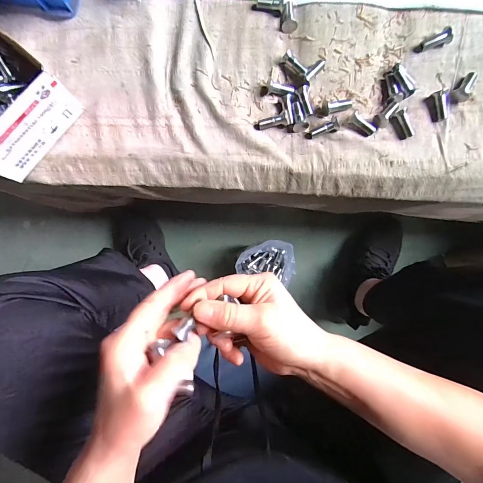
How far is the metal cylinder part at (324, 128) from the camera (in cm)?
37.4
